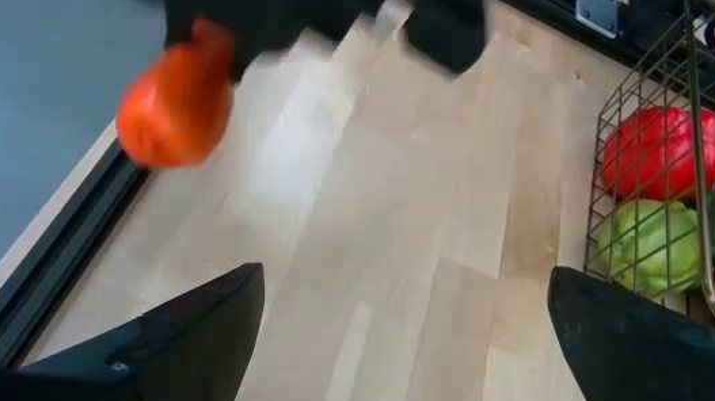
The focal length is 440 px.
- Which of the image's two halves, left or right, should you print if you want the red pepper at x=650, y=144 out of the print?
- left
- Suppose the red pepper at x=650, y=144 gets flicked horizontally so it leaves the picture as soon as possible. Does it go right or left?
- right
